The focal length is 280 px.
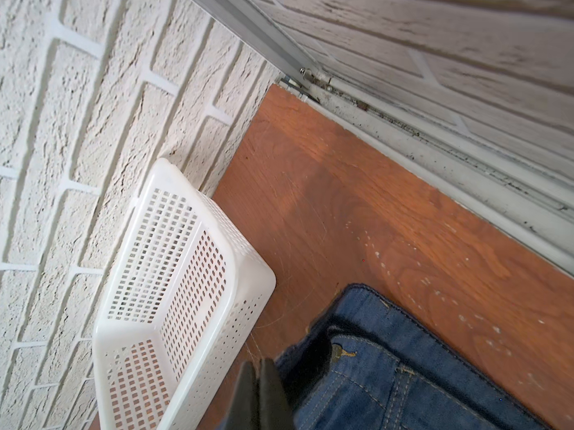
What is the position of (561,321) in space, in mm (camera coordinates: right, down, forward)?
(167, 62, 188)

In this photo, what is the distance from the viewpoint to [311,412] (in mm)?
247

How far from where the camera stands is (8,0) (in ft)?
0.756

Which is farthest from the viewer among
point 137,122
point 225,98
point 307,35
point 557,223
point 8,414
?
point 8,414

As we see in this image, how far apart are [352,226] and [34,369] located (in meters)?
0.647

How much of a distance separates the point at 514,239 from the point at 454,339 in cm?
7.9

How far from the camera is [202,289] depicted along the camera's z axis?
43.0cm

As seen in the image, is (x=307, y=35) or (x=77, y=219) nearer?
(x=307, y=35)

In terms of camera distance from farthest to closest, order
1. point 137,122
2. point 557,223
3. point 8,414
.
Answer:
point 8,414
point 137,122
point 557,223

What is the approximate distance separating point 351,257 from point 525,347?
133 millimetres

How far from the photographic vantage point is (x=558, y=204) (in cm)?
24.1

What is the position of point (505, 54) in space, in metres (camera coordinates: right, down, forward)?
(0.090, -0.063, 0.127)

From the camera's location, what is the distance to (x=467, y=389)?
20.7 centimetres

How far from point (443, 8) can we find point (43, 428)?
972 millimetres

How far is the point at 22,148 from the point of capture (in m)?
0.294

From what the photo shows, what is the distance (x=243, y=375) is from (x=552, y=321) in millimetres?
209

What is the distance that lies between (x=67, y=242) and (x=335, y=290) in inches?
15.63

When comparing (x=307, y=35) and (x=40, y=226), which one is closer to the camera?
(x=307, y=35)

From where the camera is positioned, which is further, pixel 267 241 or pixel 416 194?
pixel 267 241

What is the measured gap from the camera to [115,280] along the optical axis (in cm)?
43.5

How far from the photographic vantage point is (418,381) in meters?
0.223

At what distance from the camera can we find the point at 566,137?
0.165 metres

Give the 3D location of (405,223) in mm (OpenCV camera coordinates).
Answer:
(103, 8, 255)
